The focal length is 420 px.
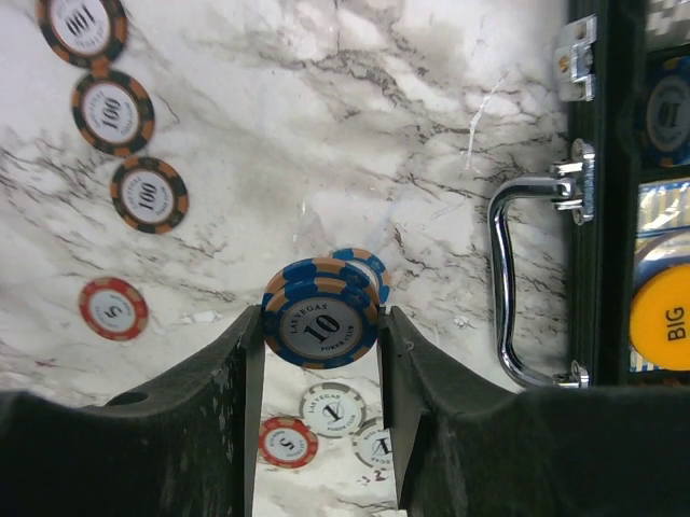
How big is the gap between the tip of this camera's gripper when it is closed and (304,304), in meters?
0.017

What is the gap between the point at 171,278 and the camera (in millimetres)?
232

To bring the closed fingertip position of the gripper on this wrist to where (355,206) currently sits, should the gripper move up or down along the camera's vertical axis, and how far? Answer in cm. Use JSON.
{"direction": "up", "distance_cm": 4.7}

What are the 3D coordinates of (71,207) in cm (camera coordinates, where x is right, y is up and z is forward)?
(-14.7, 2.9, 22.2)

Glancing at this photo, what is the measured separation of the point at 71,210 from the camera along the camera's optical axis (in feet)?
0.730

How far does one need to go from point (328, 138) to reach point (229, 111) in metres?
0.049

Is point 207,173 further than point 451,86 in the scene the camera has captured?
Yes

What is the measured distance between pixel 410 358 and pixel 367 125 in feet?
0.441

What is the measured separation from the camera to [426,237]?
0.701 feet

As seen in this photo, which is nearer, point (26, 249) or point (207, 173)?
point (207, 173)

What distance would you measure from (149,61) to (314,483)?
263 millimetres

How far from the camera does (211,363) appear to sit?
90mm

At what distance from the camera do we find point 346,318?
0.137 metres

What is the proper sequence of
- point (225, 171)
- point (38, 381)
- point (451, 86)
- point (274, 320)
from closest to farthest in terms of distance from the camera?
point (274, 320), point (451, 86), point (225, 171), point (38, 381)

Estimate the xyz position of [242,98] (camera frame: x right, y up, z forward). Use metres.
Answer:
(-0.050, 0.076, 0.196)

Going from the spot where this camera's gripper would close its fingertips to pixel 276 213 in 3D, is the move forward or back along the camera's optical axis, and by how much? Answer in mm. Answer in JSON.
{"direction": "forward", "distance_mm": 66}

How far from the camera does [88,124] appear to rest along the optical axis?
0.204m

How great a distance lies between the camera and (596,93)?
0.153 meters

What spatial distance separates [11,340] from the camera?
25.5 centimetres

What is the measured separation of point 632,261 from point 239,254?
180 millimetres

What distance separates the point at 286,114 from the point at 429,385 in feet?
0.515

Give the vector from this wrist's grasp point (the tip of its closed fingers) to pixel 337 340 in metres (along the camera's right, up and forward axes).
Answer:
(0.002, -0.007, -0.007)

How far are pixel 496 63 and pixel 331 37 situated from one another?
0.073 metres

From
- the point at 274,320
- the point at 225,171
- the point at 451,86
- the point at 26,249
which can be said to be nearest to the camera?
the point at 274,320

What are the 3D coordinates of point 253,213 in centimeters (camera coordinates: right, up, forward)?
(-4.8, 2.4, 21.6)

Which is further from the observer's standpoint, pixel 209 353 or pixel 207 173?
pixel 207 173

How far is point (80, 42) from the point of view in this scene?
19.2 centimetres
